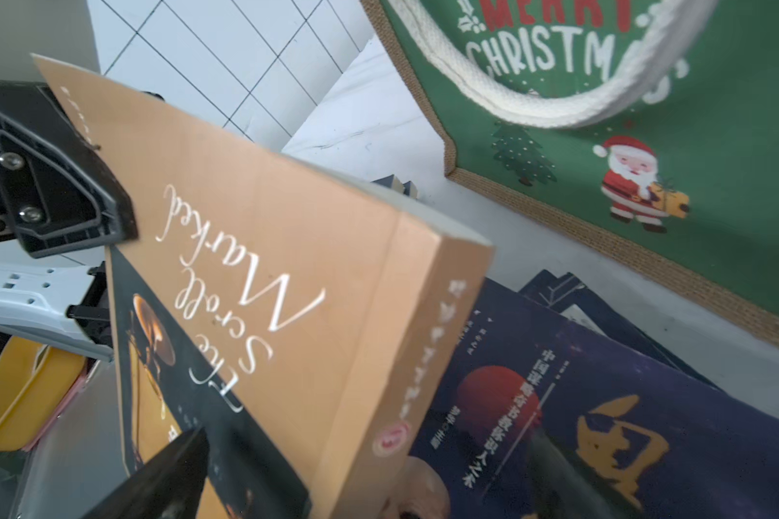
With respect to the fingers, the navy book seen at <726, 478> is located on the right.
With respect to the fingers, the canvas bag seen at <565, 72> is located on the right.
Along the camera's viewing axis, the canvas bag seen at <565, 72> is 16 centimeters out.
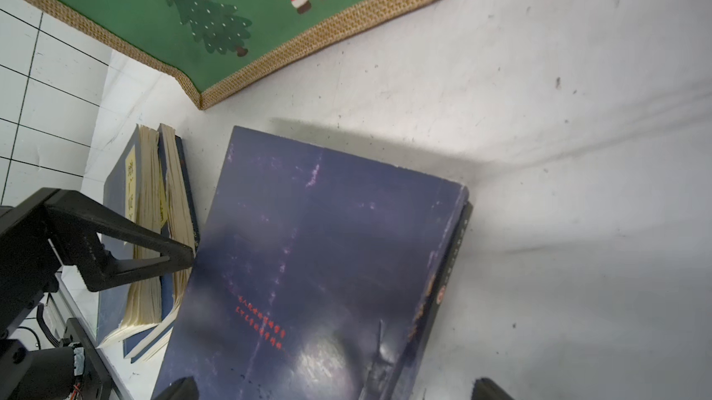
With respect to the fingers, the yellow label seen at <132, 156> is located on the left.
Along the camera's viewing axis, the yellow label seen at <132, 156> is 29 centimeters out.
